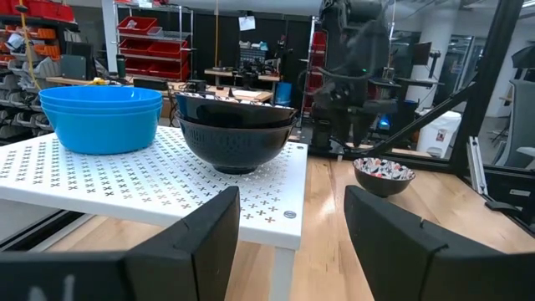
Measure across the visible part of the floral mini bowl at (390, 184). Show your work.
Real size ≈ 10.0 cm
Edges: (355, 168), (407, 186)
Size in pixels = √((407 − 355)² + (186 − 168)²) = 55 px
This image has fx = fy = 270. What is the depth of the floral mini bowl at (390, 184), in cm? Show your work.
Distance from the camera = focal length × real size / size in pixels = 270 × 10.0 / 55 = 49.1 cm
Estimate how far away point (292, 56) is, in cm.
474.3
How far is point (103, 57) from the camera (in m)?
3.983
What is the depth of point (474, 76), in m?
0.660
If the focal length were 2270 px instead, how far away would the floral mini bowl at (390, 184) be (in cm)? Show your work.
Distance from the camera = focal length × real size / size in pixels = 2270 × 10.0 / 55 = 412.7 cm
